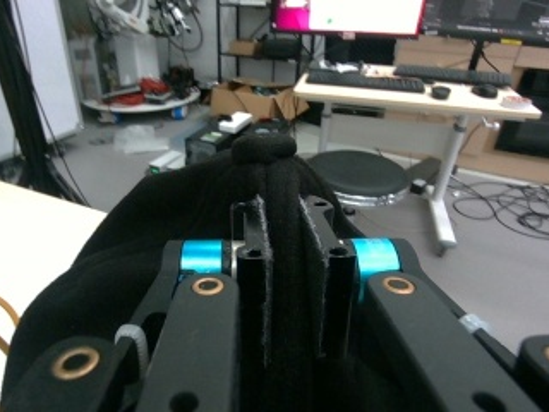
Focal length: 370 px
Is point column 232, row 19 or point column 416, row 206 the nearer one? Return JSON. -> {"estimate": "point column 416, row 206"}
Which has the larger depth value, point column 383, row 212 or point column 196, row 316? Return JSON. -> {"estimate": "point column 383, row 212"}
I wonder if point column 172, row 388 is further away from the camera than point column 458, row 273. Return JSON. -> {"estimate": false}
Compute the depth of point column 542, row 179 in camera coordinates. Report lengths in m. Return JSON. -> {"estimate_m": 2.27}
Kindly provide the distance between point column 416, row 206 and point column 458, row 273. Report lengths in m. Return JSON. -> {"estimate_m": 0.49}
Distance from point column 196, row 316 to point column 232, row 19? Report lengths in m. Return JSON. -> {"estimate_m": 3.55}
